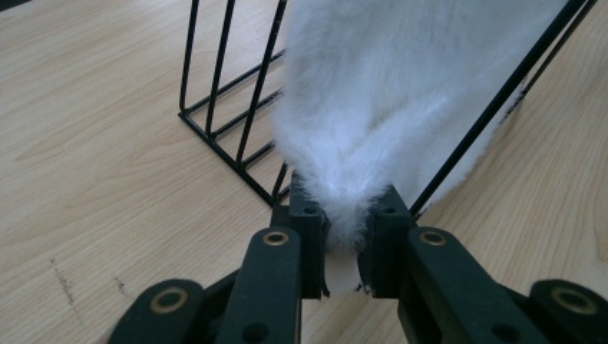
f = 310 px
how far between the point at (126, 27) and the white fur near (344, 208) -> 28.3 cm
how far between the point at (5, 191) and the point at (260, 192) -> 15.3 cm
how far between the point at (352, 80) and the point at (132, 187) -> 15.4 cm
how far between the point at (539, 271) and the point at (350, 232) -> 13.7 cm
Guess how far the point at (350, 232) is from the lens. -> 8.8 cm
Please report the distance between the lens and the white fur near (344, 208). -> 8.8 cm
